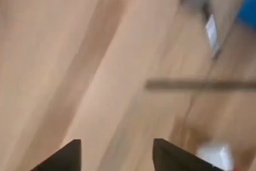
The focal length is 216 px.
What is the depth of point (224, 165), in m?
0.193
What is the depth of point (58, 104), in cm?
21.8
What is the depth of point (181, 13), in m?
0.204
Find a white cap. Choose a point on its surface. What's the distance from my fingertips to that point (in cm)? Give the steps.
Where the fingertips would meet: pixel (120, 148), depth ≈ 11.0 cm
White cap: pixel (213, 155), depth ≈ 19.7 cm
Forward = object depth - fingertip depth = 19.7 - 11.0 = 8.7 cm
Right of the fingertips ≈ 9.4 cm
Down from the fingertips ≈ 2.2 cm
Total distance = sqrt(forward^2 + right^2 + down^2) = sqrt(8.7^2 + 9.4^2 + 2.2^2) = 13.0 cm
